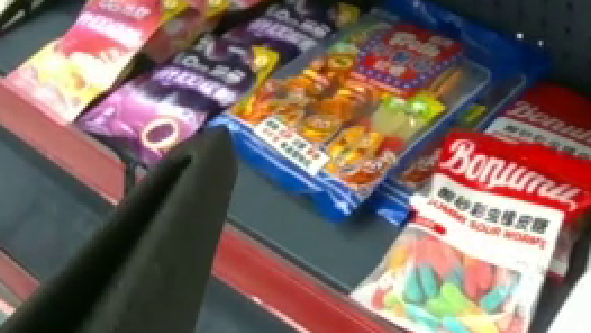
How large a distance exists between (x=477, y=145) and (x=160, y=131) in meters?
0.270

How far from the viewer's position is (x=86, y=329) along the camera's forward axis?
0.091 meters

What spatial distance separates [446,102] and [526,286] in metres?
0.191

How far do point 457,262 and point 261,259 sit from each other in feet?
0.490

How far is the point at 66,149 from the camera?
28.17 inches

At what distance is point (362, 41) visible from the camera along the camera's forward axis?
0.663m

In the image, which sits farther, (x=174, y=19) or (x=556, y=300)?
(x=174, y=19)

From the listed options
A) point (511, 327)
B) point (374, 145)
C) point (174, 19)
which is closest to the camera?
point (511, 327)

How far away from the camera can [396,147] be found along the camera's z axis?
57.0 cm

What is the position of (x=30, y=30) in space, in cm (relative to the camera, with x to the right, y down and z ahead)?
(-26.4, -13.9, 84.5)

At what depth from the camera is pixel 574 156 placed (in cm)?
51.0

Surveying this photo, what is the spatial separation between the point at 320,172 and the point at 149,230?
461mm

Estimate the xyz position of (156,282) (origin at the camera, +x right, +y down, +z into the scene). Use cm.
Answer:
(-1.7, 1.5, 10.0)

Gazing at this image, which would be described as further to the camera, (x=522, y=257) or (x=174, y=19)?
(x=174, y=19)

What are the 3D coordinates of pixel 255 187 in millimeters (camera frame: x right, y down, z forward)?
(-27, 18, 596)

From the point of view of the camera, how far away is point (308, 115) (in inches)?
24.02

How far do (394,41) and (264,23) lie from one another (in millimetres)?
157

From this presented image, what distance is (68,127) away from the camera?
2.326ft

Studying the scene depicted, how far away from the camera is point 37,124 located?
74.3cm

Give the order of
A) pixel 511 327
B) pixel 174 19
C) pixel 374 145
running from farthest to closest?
pixel 174 19 → pixel 374 145 → pixel 511 327

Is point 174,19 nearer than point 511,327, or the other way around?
point 511,327

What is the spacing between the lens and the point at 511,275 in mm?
466

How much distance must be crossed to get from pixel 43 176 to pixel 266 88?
0.716m
